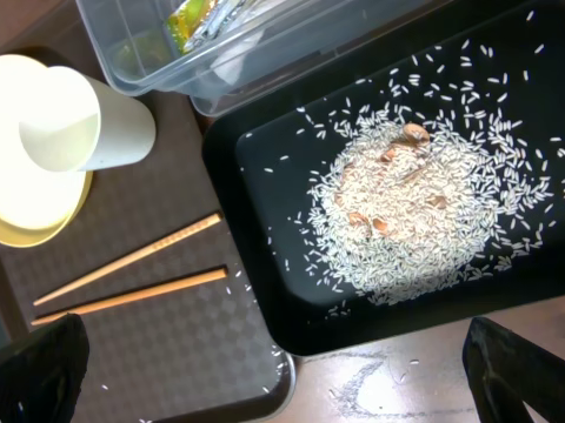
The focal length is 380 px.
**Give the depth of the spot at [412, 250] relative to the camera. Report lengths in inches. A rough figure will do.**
11 in

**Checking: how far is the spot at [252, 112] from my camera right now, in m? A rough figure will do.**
0.29 m

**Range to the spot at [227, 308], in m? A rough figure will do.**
0.33 m

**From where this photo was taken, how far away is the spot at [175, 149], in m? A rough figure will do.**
0.33 m

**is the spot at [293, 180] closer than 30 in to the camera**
yes

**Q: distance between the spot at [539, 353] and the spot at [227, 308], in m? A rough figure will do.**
0.28 m

